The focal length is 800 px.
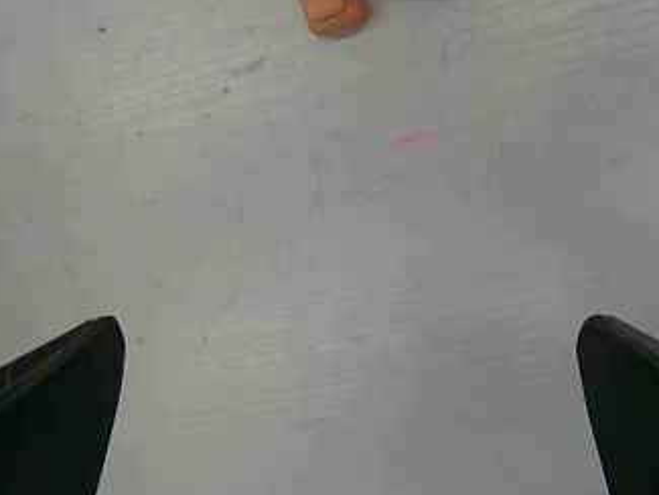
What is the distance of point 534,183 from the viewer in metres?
0.291

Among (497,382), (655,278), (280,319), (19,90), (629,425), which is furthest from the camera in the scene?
(19,90)

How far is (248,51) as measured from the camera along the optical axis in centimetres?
32.2

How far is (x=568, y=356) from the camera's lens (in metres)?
0.298

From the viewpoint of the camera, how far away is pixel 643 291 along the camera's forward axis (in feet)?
0.933

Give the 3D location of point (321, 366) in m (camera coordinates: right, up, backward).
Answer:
(-0.003, -0.049, -0.334)

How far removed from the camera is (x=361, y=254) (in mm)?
320

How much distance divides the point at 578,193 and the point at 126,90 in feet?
0.634

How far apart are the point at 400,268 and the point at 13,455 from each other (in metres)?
0.224

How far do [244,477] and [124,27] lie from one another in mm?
202

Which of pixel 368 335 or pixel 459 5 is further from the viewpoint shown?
pixel 368 335

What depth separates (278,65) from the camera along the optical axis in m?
0.318

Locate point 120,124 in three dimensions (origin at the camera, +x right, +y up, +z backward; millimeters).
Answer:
(-91, 54, -348)

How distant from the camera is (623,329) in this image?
5.21 inches

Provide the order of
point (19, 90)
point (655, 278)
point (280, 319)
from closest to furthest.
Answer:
point (655, 278)
point (280, 319)
point (19, 90)

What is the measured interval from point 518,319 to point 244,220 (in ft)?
0.388

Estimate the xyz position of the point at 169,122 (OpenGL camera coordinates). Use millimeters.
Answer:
(-68, 53, -340)

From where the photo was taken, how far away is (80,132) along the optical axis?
356 millimetres

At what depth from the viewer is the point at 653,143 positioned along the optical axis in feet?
0.900

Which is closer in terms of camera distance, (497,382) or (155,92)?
(497,382)

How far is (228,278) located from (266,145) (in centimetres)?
6.0

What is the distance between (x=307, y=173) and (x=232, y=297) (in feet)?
0.210

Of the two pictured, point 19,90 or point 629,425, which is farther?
point 19,90
